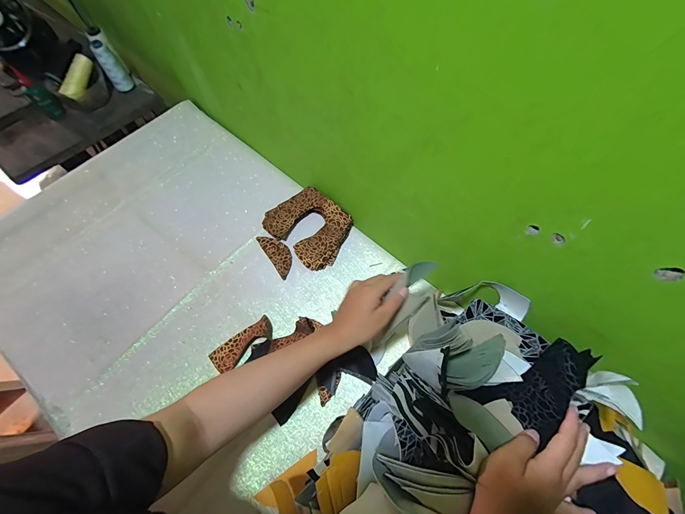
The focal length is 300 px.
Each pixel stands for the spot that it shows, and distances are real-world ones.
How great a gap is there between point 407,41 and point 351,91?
118 millimetres

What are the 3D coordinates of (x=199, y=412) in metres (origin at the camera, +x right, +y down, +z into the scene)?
(-0.163, 0.176, 0.344)

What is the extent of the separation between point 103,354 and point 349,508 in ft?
1.56

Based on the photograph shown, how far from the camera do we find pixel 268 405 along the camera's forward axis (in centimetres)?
37.5

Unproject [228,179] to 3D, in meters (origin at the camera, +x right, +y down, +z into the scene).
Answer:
(-0.264, -0.178, 0.704)

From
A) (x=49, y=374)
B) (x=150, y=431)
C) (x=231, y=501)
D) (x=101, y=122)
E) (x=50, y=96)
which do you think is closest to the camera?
(x=150, y=431)

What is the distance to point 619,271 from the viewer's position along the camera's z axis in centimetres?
30.2

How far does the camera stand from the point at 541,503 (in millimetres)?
288

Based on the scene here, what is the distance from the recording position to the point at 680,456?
17.47 inches

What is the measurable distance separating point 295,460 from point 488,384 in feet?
1.02

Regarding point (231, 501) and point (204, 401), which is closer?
point (204, 401)

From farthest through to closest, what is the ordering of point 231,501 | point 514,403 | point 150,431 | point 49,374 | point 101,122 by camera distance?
point 101,122, point 49,374, point 231,501, point 514,403, point 150,431

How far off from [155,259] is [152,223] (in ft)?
0.29

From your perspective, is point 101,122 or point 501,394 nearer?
point 501,394

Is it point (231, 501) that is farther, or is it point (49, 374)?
point (49, 374)

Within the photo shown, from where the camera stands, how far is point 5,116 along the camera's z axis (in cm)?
69.9

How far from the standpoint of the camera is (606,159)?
26.0cm

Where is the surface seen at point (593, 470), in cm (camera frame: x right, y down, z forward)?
(25.8, 22.0, 31.1)

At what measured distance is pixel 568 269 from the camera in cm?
34.1

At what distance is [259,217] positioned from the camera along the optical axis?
0.65m

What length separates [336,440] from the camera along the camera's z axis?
0.35 meters

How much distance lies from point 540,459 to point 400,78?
417mm

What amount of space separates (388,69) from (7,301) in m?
0.77
